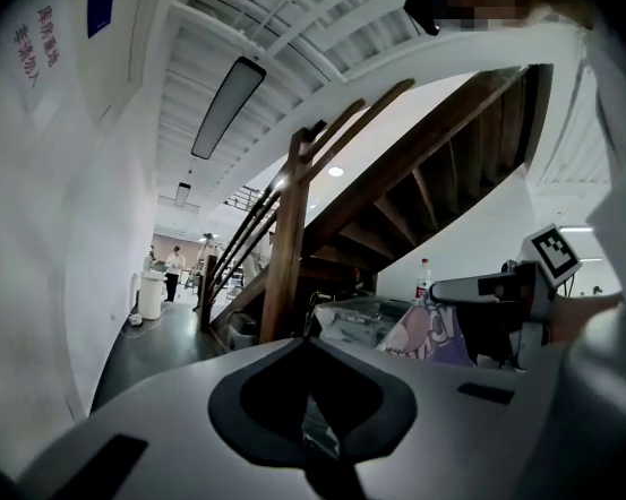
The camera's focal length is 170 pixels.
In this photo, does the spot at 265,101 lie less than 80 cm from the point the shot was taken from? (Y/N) N.
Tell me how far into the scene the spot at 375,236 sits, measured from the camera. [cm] 144.6 cm from the camera.
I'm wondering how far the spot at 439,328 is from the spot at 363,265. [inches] Estimated: 64.8 in.
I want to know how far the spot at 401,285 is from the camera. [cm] About 182.7 cm.
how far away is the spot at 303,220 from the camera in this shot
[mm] I'd say 1189 mm.
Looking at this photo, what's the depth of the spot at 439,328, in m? It's 0.167 m away.
